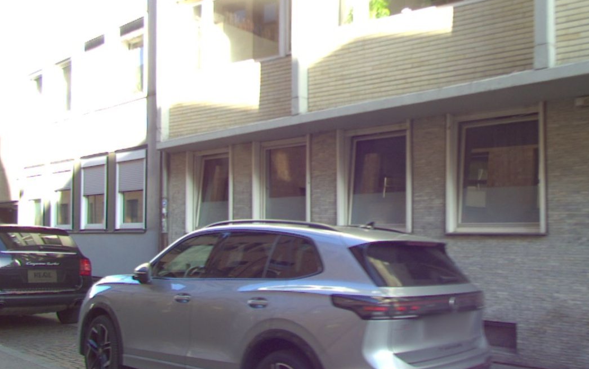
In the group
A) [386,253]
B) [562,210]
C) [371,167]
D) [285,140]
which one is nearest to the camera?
[386,253]

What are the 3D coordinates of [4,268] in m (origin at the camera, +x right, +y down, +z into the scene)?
(-4.34, 1.23, 8.82)

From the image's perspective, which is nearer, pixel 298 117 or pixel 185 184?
pixel 298 117

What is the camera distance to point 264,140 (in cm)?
951

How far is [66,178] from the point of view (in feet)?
46.6

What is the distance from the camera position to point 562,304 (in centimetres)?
606

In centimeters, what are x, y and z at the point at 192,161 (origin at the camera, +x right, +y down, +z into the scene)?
(-189, -41, 1077)

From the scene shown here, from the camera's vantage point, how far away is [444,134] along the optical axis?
7.23m

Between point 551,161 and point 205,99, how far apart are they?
6142 mm

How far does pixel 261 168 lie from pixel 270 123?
1.25m

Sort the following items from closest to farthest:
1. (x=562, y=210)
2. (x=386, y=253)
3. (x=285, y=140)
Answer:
1. (x=386, y=253)
2. (x=562, y=210)
3. (x=285, y=140)

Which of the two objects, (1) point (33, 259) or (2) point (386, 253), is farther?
(1) point (33, 259)

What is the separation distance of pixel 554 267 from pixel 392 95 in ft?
9.56

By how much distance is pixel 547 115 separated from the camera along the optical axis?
6.33 metres

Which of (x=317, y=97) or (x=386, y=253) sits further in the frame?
(x=317, y=97)

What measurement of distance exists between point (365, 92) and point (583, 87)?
9.10 feet

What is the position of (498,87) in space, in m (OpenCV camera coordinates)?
(2.22, -1.02, 5.99)

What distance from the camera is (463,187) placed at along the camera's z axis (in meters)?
7.21

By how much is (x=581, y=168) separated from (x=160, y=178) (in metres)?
7.85

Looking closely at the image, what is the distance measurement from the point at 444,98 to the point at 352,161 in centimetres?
229

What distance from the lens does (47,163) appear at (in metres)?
15.0

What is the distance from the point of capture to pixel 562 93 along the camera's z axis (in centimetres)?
619

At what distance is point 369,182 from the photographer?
852 centimetres
